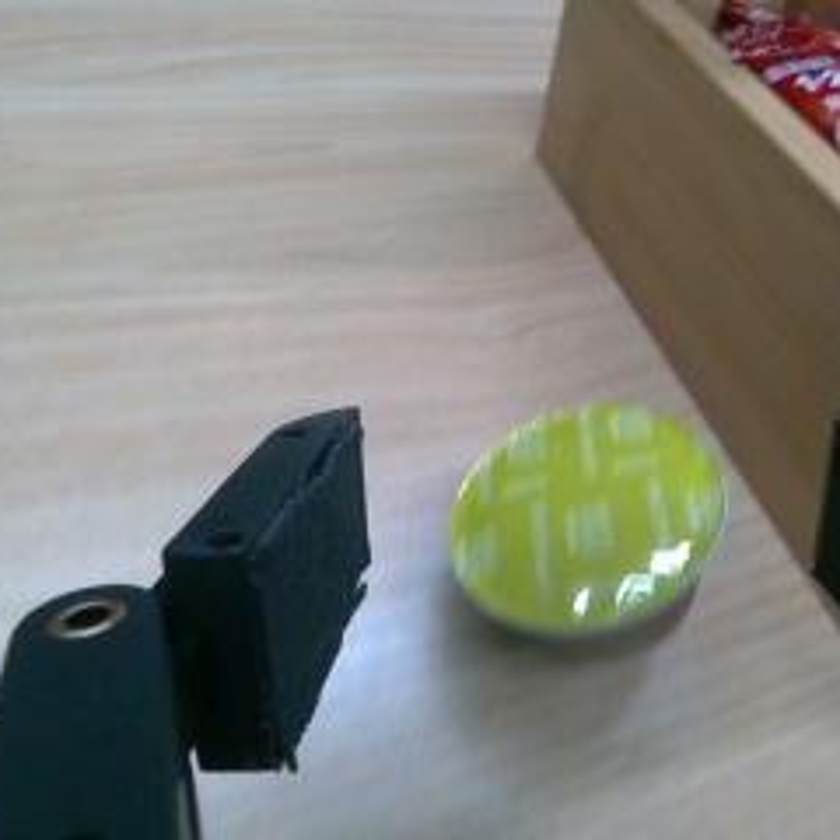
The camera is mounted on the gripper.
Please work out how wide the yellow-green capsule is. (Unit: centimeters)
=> about 5.3 cm
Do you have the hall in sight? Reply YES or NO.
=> NO
